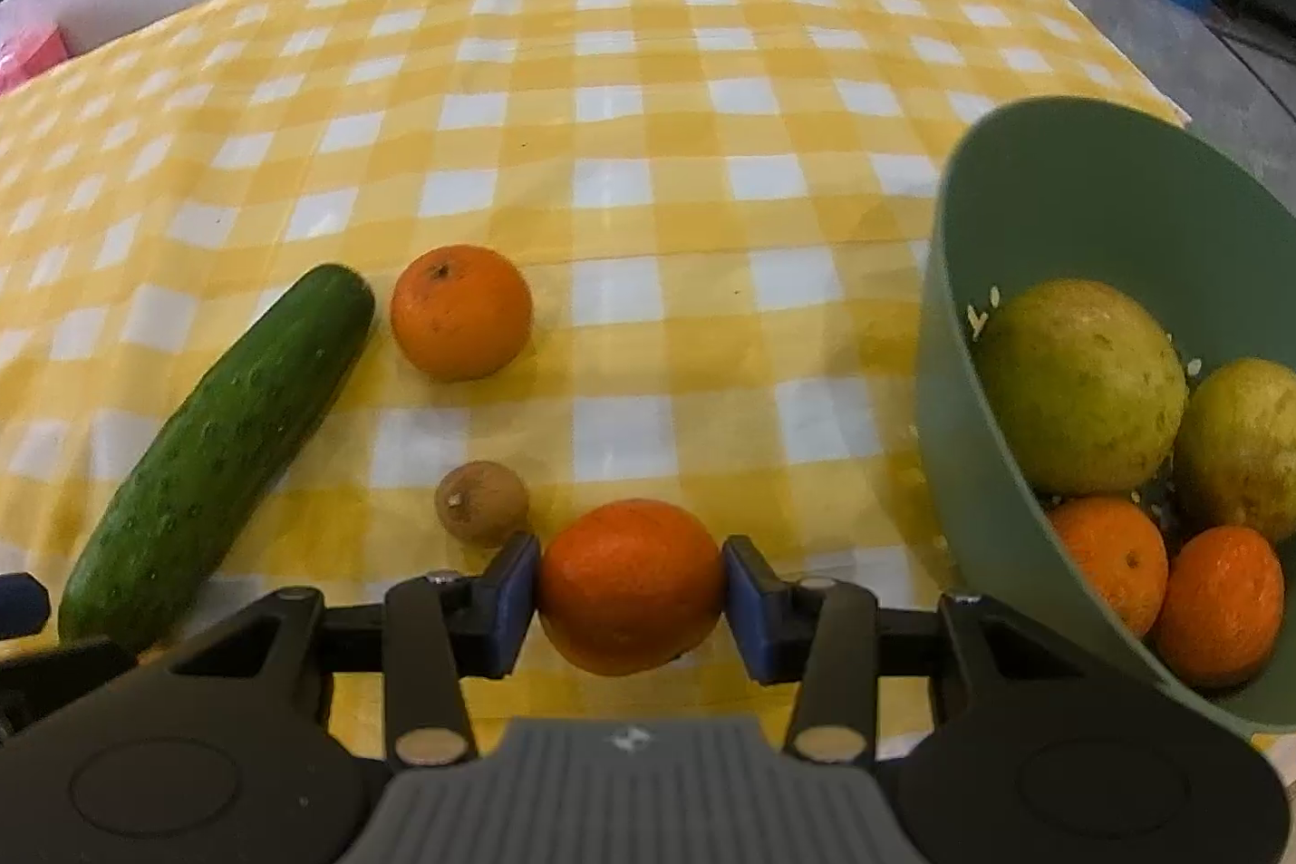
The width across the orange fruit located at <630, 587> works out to 3.8 cm.
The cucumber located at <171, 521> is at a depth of 16.0 cm.
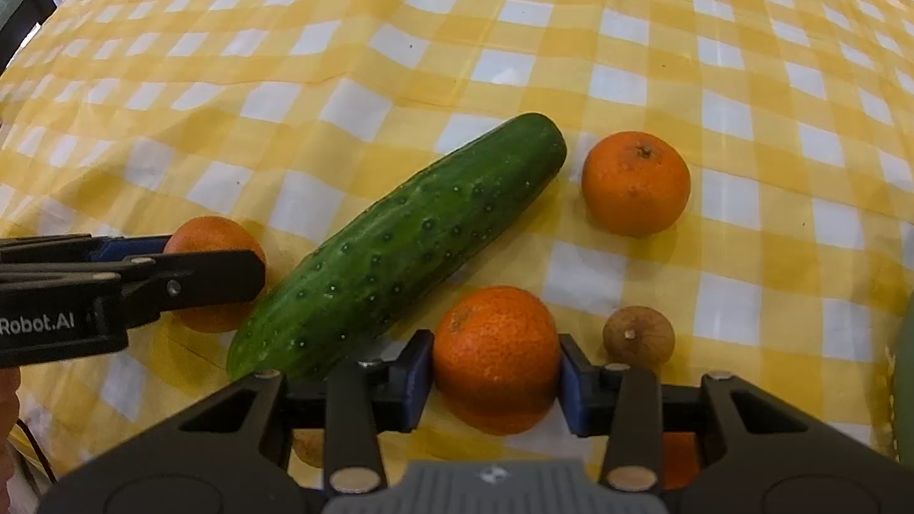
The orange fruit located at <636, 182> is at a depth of 16.9 cm.
